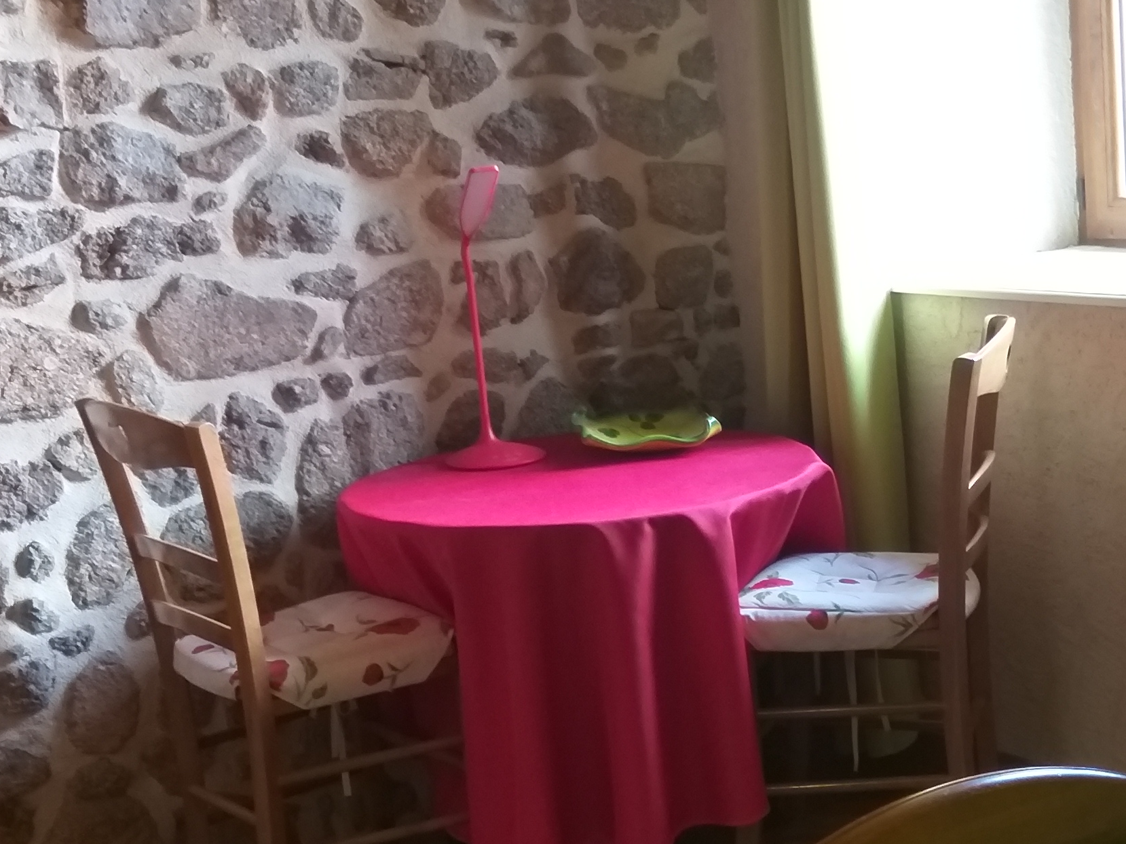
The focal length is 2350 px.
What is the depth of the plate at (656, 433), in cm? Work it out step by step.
Opposite edges: (577, 432), (721, 427)
Physical span ≈ 25.4 cm
Apparent span = √((721 - 577)² + (432 - 427)²) = 144 px
Distance = focal length · physical span / apparent span = 2350 · 25.4 / 144 = 414.5 cm
